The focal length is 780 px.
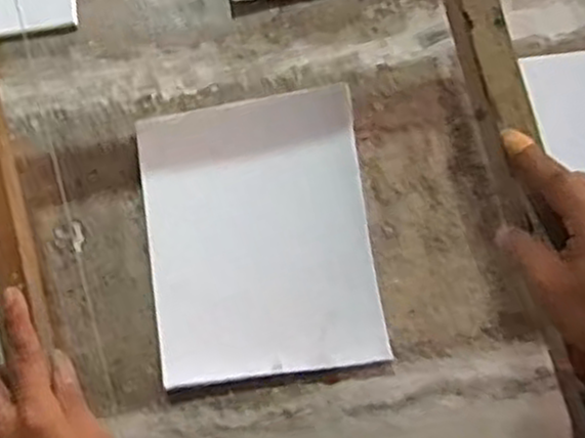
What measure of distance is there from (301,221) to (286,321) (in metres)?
0.094

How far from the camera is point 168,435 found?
697 millimetres

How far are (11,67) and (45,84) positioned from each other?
43 mm

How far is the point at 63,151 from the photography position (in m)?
0.753

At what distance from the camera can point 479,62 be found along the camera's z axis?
568 millimetres

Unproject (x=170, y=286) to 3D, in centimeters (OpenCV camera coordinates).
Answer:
(-11.3, 6.1, 71.8)

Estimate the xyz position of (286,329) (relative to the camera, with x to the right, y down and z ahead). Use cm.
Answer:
(-0.7, 10.0, 73.2)

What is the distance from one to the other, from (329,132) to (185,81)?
15.9 cm

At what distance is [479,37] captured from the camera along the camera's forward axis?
562mm

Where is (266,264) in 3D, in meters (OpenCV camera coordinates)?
(-0.025, 0.042, 0.737)

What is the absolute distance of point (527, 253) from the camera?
0.561 m

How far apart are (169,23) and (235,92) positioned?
0.334 feet

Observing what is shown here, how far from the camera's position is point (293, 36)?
81.2cm

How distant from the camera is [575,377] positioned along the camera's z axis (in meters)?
0.556

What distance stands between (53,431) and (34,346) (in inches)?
2.22

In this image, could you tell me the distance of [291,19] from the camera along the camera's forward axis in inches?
32.00

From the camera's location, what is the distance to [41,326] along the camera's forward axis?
1.777ft

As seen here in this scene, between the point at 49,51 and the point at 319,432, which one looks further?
the point at 49,51

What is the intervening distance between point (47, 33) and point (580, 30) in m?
0.547

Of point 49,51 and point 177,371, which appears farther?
point 49,51
